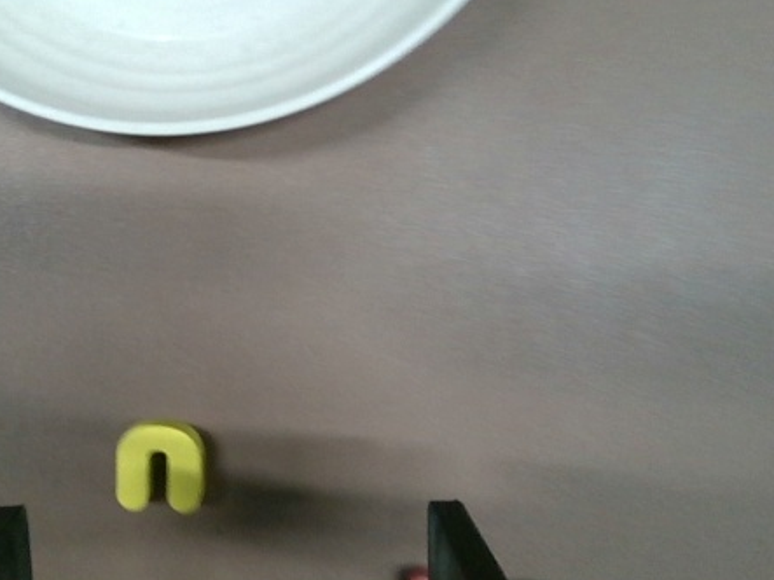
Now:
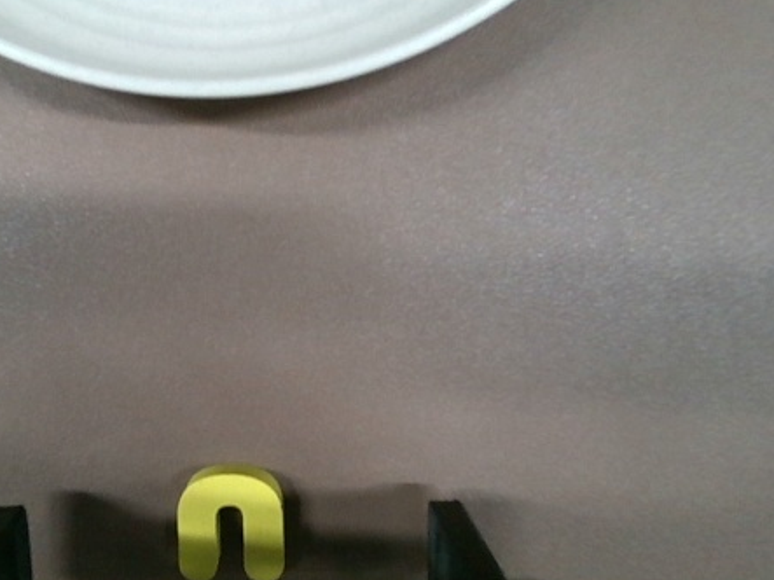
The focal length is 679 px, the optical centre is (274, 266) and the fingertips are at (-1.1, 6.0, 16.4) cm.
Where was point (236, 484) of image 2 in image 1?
[164, 434]
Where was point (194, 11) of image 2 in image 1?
[144, 59]
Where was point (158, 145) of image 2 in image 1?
[113, 164]
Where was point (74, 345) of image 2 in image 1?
[41, 319]
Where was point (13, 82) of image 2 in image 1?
out of view
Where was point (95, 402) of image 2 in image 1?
[56, 365]
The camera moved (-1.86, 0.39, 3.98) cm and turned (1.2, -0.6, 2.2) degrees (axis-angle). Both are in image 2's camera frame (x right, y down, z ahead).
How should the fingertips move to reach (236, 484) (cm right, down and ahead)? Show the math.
In image 1: (164, 434)
Lens distortion: small
Without the rotation = (164, 434) rotated by (-1.2, 0.6, -2.2) degrees = (178, 453)
Disparity in x = 178 − 236 = -58 px
Pixels from centre = 178 − 274 = -96 px
Depth = (focal length × move right − pixels from centre × move ahead) ÷ disparity = (679 × (-1.86) − (-96) × 3.98) ÷ (-58) = (-1262.94 − (-382.08)) ÷ (-58) = -880.86 ÷ (-58) = 15.2 cm
Right of the camera = (x − centre x) × depth ÷ focal length = (236 − 274) × 15.2 ÷ 679 = -0.9 cm
Down from the camera = (y − centre y) × depth ÷ focal length = (484 − 266) × 15.2 ÷ 679 = 4.9 cm
From the fingertips = (right, down, depth) − fingertips = (-0.9, 4.9, 15.2) − (-1.1, 6.0, 16.4) = (0.2, -1.1, -1.2) cm
Between the fingers? maybe
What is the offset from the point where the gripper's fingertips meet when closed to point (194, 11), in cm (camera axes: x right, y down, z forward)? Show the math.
In image 1: (144, 59)
Lens distortion: small
Without the rotation = (144, 59) rotated by (-1.2, 0.6, -2.2) degrees = (145, 80)
Disparity in y = 80 − 11 = 69 px
Pixels from centre = 80 − 266 = -186 px
Depth = (focal length × move down − pixels from centre × move ahead) ÷ disparity = (679 × 0.39 − (-186) × 3.98) ÷ 69 = (264.81 − (-740.28)) ÷ 69 = 1005.09 ÷ 69 = 14.6 cm
Right of the camera = (x − centre x) × depth ÷ focal length = (194 − 274) × 14.6 ÷ 679 = -1.7 cm
Down from the camera = (y − centre y) × depth ÷ focal length = (11 − 266) × 14.6 ÷ 679 = -5.5 cm
From the fingertips = (right, down, depth) − fingertips = (-1.7, -5.5, 14.6) − (-1.1, 6.0, 16.4) = (-0.6, -11.5, -1.8) cm
Between the fingers? no
